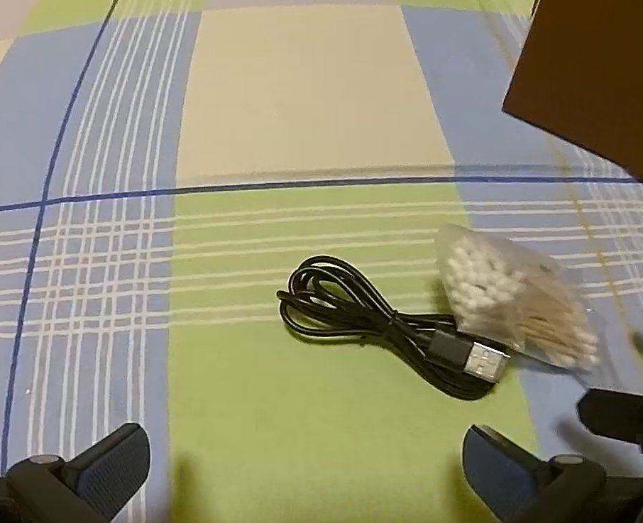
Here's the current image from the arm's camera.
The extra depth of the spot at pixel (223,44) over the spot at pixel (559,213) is 58 mm.
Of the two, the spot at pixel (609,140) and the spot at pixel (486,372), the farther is the spot at pixel (609,140).
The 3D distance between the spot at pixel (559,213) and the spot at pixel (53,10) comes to 392 mm.
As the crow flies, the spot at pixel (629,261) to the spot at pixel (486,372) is 129 mm.
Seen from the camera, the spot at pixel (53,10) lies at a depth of 350 mm.
